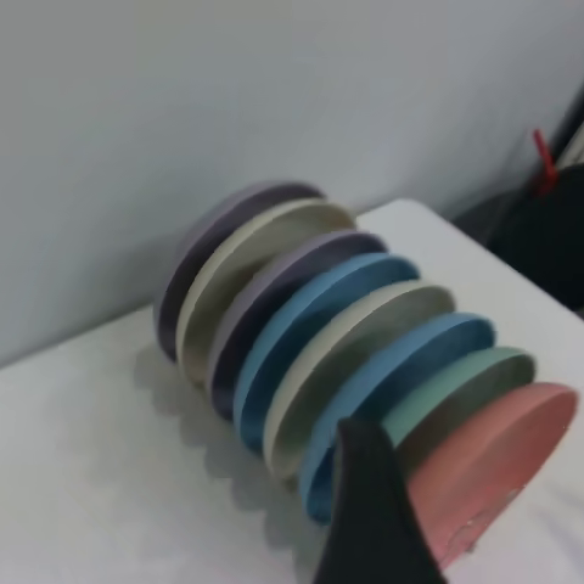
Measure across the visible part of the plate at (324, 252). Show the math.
True size: about 16.3 cm
Edge pixels: (207, 386), (349, 230)
Size in pixels = sqrt((349 - 207)^2 + (386 - 230)^2) = 211 px
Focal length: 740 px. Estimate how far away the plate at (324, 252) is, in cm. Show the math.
Depth = focal length * true size / size in pixels = 740 * 16.3 / 211 = 57.2 cm
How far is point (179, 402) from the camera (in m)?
0.666
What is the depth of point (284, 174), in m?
0.748
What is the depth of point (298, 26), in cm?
61.1
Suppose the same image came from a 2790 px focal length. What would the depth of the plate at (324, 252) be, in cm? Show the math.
Depth = focal length * true size / size in pixels = 2790 * 16.3 / 211 = 215.5 cm
